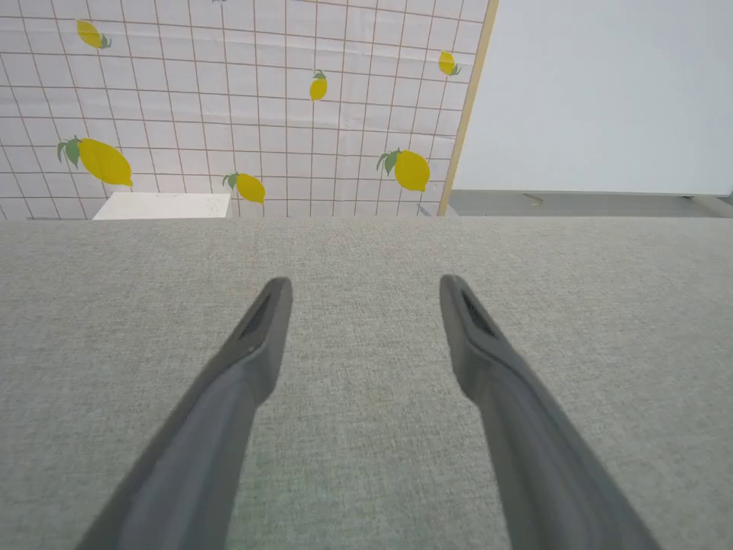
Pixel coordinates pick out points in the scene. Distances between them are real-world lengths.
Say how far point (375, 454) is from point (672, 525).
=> 98 mm
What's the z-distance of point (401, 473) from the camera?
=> 125 mm
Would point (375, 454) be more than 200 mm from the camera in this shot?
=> no
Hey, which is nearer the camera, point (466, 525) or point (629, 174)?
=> point (466, 525)
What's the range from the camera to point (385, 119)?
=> 722 mm
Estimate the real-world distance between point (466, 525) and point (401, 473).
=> 24 mm
